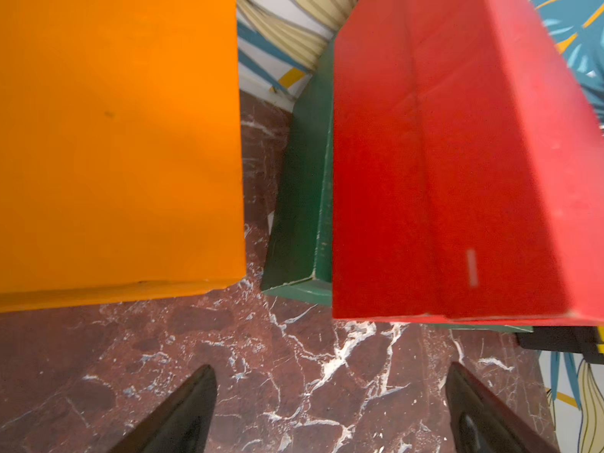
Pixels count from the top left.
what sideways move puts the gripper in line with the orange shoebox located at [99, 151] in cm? Left: 11.3 cm.
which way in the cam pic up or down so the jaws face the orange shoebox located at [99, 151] Up.
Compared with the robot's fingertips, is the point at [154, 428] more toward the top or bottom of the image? Bottom.
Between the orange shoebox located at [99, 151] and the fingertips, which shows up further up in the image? The orange shoebox located at [99, 151].
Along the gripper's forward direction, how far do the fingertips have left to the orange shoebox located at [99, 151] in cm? 6.6 cm.
